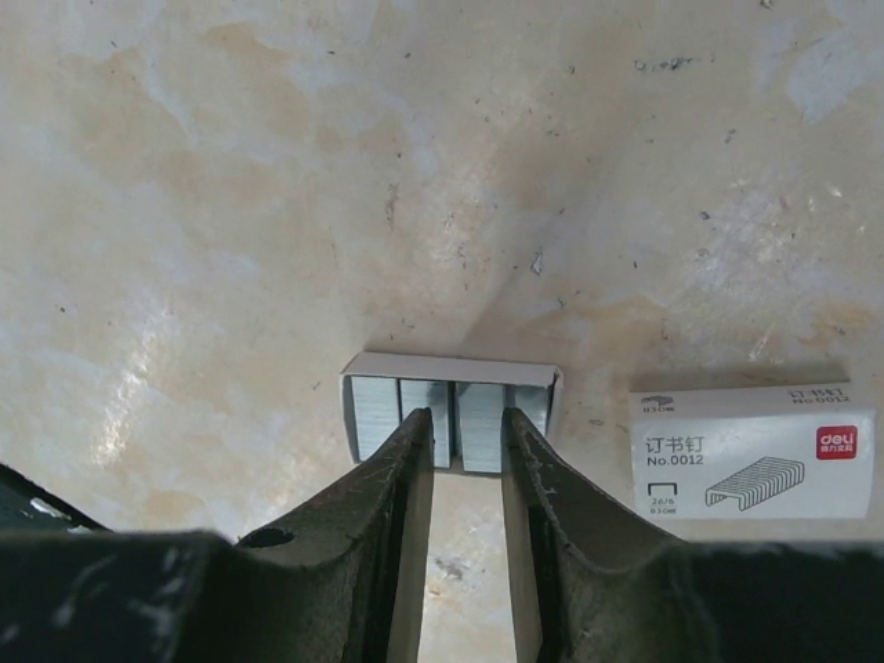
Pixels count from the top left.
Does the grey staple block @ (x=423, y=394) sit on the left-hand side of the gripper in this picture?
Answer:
yes
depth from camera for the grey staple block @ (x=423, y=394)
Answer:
15.5 cm
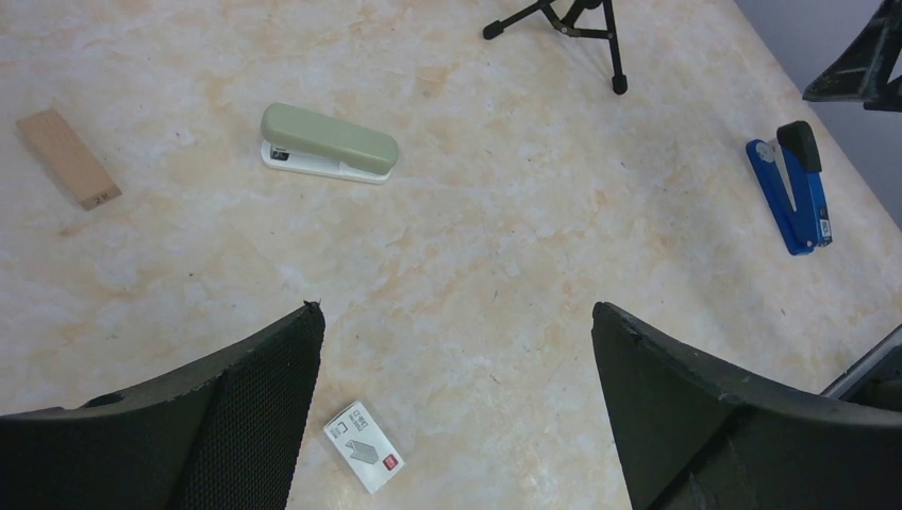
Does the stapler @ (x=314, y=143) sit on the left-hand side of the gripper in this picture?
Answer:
yes
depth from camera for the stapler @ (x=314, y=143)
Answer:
34.7 cm
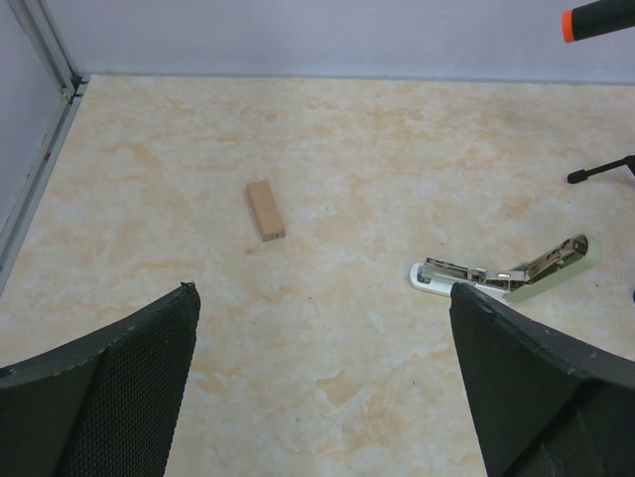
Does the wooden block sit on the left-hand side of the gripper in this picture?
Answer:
yes
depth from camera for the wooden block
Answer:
47.6 cm
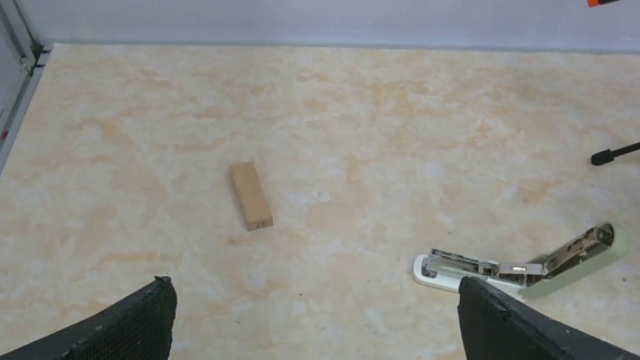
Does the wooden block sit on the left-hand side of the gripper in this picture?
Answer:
yes
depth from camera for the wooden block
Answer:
46.4 cm
